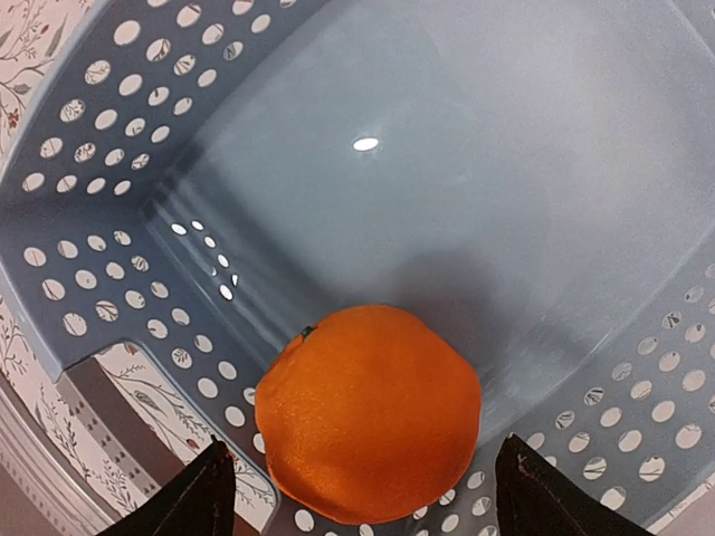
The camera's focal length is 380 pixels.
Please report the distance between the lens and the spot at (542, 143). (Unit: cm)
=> Depth: 13.4 cm.
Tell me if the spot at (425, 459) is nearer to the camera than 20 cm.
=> yes
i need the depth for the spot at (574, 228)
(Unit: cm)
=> Estimated at 13.7 cm.
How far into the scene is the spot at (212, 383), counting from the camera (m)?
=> 0.133 m or so.
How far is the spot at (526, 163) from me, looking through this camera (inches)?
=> 5.4 in, roughly.
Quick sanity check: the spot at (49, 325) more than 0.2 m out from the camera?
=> no
